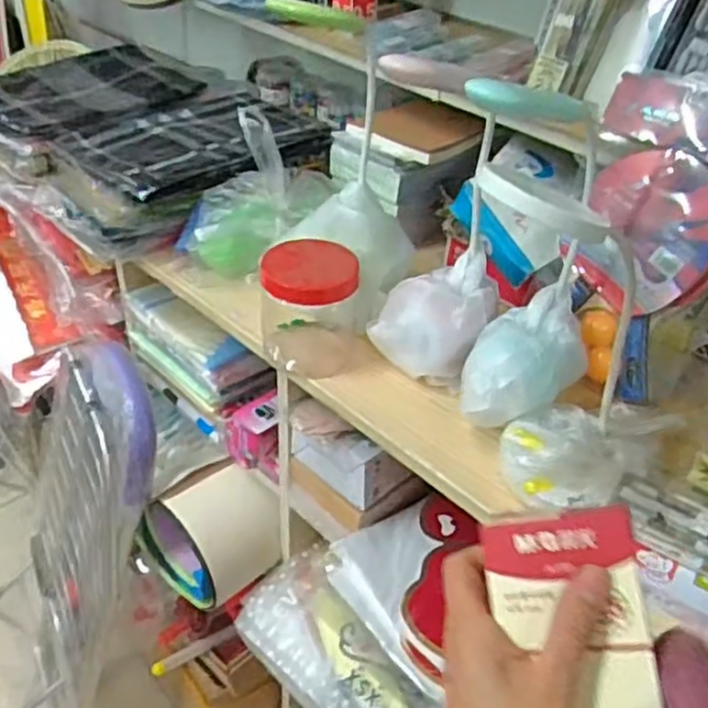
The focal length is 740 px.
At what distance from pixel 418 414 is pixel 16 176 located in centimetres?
75.8

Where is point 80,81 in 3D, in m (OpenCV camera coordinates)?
(-0.455, -0.454, 1.225)

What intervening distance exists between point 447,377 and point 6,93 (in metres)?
0.871

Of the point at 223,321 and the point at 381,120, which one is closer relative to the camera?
the point at 223,321

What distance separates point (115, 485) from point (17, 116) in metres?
0.573

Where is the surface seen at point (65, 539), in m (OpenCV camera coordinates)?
(-0.431, 0.278, 1.102)

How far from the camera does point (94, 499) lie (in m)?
1.030

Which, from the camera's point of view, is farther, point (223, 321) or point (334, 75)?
point (334, 75)

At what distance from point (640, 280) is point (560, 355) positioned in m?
0.131

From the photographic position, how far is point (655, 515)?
2.054 feet

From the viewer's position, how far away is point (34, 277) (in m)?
1.308

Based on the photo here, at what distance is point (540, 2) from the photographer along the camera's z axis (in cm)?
96.1

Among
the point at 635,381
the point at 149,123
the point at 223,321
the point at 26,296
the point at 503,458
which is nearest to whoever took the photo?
the point at 503,458

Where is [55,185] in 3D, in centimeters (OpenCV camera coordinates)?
(-42.4, -23.9, 104.8)

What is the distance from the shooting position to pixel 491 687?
12.84 inches

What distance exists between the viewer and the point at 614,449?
0.683 metres

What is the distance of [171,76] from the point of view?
1.260 metres

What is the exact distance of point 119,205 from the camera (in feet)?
3.128

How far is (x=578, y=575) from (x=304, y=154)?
2.815ft

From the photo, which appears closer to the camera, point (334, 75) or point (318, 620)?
point (318, 620)

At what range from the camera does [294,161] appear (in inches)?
42.36

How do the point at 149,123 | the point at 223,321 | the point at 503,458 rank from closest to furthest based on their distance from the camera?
the point at 503,458 → the point at 223,321 → the point at 149,123

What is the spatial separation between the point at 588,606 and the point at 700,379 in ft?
1.722
